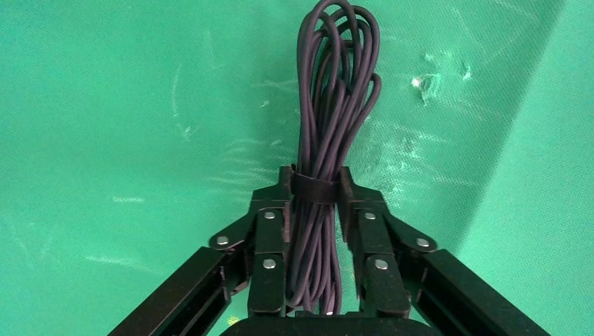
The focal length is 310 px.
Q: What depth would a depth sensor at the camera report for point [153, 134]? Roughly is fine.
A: 17 centimetres
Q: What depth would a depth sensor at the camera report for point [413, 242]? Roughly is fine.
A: 11 centimetres
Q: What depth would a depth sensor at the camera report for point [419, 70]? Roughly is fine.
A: 16 centimetres
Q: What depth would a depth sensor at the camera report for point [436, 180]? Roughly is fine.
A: 17 centimetres
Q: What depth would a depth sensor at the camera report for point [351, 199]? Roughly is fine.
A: 13 centimetres
